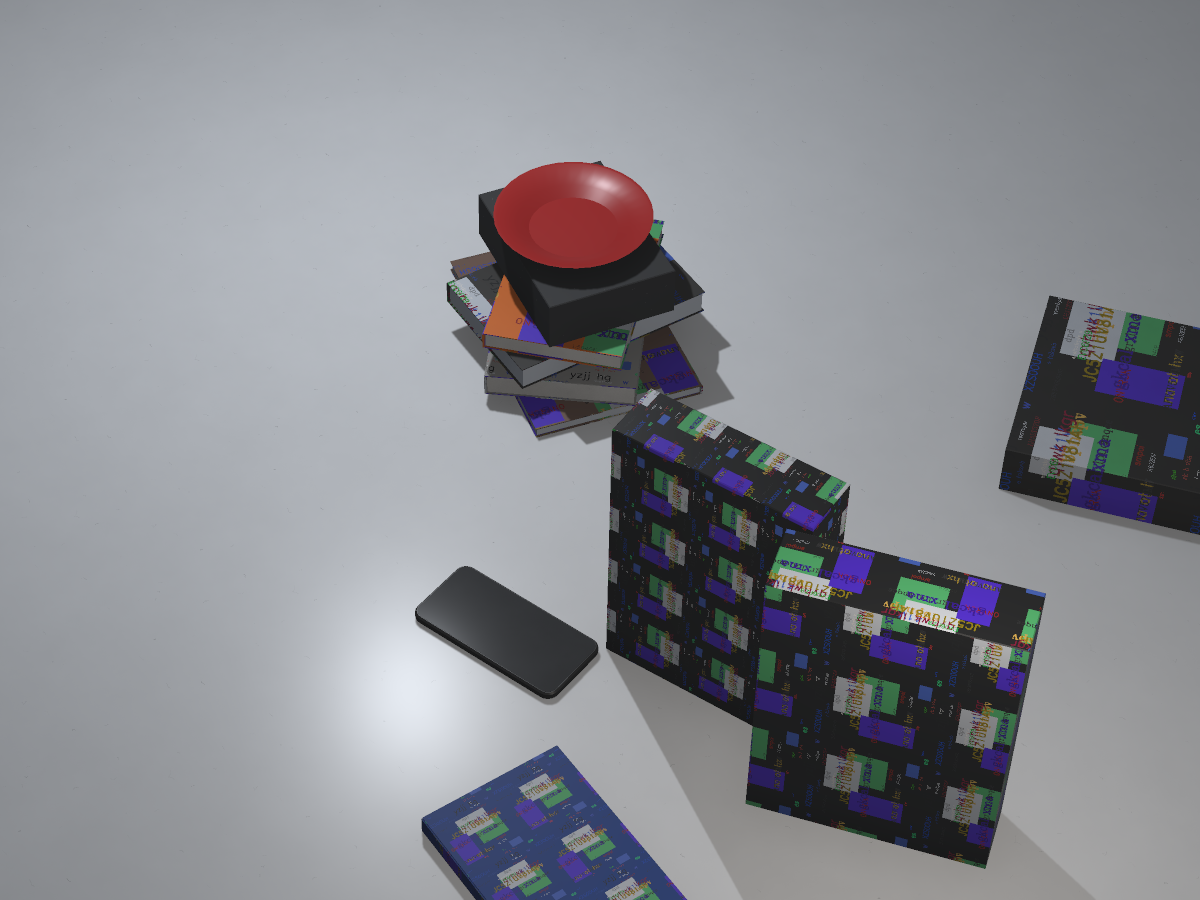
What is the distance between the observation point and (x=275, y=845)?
213.6cm

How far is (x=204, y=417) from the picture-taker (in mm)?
2457

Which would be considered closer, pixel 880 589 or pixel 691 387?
pixel 880 589

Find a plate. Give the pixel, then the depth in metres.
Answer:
(573, 215), 2.460 metres

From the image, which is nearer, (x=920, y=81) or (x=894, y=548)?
(x=894, y=548)

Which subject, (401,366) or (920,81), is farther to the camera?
(920,81)

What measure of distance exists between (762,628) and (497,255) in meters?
0.60

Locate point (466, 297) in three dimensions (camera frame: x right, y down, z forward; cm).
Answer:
(-12.2, -13.9, 248.7)

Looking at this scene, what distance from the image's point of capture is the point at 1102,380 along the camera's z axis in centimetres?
243.4

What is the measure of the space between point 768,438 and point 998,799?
0.50 metres

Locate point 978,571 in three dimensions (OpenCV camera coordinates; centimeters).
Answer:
(32.5, 10.4, 234.4)

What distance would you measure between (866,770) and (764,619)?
17.1 centimetres

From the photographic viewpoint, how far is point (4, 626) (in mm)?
2285

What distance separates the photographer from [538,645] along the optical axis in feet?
7.44

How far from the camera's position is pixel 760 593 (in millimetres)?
2106

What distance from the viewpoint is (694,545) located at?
6.946 ft

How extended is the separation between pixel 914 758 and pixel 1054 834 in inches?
6.63

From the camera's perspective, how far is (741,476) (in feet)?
6.74
